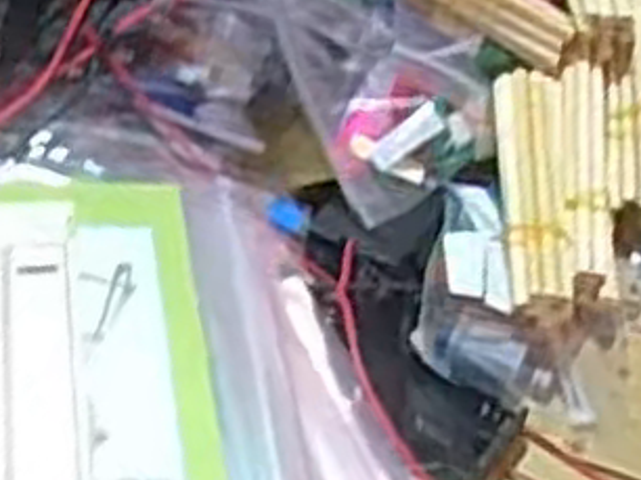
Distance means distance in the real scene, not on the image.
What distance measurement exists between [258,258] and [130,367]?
0.214 feet

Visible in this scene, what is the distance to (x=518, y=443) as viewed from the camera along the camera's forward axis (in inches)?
17.03

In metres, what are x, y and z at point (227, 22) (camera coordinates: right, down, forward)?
(-0.031, -0.072, 0.468)

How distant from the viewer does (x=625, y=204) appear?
19.04 inches

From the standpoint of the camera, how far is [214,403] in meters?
0.348

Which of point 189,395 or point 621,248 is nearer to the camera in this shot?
point 189,395

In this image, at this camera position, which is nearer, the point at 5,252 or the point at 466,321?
the point at 5,252

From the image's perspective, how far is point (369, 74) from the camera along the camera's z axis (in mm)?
492

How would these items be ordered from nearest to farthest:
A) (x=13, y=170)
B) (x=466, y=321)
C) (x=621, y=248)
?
(x=13, y=170) → (x=466, y=321) → (x=621, y=248)

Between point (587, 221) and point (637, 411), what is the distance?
65 millimetres

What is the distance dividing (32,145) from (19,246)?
1.77 inches

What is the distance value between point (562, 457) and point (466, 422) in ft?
0.109

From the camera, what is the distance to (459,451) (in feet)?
1.378

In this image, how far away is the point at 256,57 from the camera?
475mm

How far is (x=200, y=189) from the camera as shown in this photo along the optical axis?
1.373 feet

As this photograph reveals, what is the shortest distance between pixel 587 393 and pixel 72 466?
0.622 ft

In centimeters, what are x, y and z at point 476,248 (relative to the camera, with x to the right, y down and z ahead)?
(5.0, 0.3, 45.9)

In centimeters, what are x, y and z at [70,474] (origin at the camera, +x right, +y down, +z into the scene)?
(-5.8, 5.4, 32.3)

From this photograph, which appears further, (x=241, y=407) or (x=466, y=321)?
(x=466, y=321)

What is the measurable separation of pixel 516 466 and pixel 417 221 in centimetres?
8.8

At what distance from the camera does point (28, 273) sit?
1.207 ft

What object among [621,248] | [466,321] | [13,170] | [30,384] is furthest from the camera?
[621,248]

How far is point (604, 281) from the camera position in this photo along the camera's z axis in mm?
461
